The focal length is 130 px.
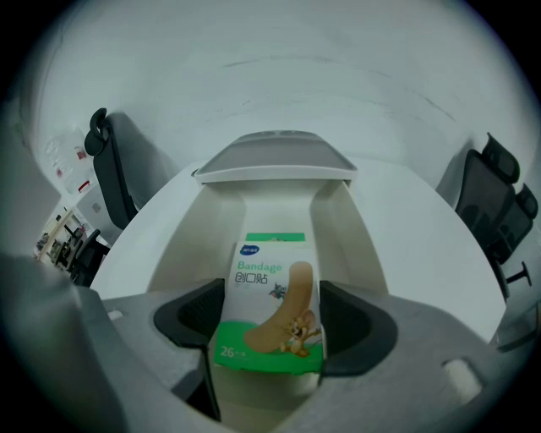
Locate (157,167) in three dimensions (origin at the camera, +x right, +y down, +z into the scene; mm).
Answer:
(-548, -233, 472)

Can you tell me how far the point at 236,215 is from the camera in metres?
0.20

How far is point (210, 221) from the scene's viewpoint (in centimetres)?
16.4

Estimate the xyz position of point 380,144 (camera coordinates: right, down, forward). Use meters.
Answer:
(0.418, -0.276, 0.361)

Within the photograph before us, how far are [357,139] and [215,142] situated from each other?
0.52 meters

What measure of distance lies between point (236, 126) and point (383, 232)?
1.628ft

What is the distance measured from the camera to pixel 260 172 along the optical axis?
0.14 metres

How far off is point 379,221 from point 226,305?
26.1 cm

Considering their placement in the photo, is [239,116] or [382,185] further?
[239,116]

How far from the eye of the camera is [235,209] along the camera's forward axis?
7.98 inches

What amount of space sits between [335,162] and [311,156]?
3.2cm

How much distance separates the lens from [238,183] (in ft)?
0.60

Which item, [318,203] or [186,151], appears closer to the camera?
[318,203]

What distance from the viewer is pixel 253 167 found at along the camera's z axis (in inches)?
5.25

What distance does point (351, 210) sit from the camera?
0.11m

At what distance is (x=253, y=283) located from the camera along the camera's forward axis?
3.43 inches

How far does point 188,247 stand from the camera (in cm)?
12.2

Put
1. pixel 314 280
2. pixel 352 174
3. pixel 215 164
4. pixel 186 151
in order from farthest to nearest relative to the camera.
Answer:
pixel 186 151 → pixel 215 164 → pixel 352 174 → pixel 314 280

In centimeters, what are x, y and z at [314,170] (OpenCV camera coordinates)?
(4.5, -4.9, 12.8)

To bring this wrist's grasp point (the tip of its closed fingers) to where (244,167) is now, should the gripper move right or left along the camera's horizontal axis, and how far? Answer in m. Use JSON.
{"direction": "left", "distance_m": 0.023}

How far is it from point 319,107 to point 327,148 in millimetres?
264

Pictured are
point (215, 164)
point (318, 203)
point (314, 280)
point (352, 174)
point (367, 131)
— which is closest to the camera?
point (314, 280)

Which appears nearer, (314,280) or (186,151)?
(314,280)

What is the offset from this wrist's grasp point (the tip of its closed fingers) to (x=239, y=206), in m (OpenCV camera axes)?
(-0.046, -0.069, 0.100)

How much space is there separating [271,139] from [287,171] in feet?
0.29

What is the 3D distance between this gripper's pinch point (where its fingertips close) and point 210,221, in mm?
107

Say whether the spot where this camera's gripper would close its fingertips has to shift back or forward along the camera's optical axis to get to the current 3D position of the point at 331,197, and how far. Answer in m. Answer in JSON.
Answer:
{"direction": "forward", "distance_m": 0.058}
